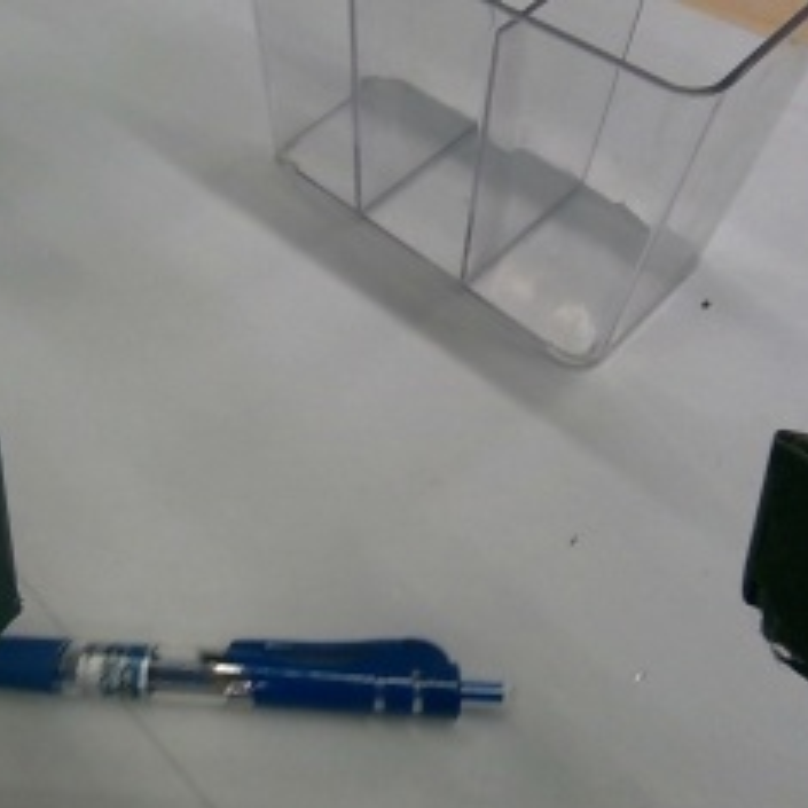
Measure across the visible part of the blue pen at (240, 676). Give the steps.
Physical span ≈ 1.2 cm
Edges: (239, 700), (242, 641)
Span in pixels = √((242 - 239)² + (700 - 641)²) = 59 px
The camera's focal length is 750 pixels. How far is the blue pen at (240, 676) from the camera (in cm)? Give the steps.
Depth = focal length · physical span / span in pixels = 750 · 1.2 / 59 = 15.3 cm
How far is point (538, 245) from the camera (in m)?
0.18
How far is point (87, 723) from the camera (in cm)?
16.3
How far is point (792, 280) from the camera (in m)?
0.21
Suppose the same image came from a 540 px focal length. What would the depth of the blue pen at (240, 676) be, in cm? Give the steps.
Depth = focal length · physical span / span in pixels = 540 · 1.2 / 59 = 11.0 cm
